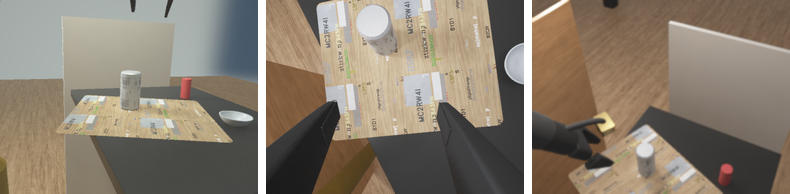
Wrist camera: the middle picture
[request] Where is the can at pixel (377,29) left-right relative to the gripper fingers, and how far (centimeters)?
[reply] Approximately 2.8 centimeters to the left.
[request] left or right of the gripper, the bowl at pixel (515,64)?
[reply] It's right for the bowl at pixel (515,64).
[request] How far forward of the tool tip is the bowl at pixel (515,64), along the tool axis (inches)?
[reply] Estimated 10.3 inches.
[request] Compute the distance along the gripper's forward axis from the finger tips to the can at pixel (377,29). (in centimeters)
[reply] Approximately 21.7 centimeters.
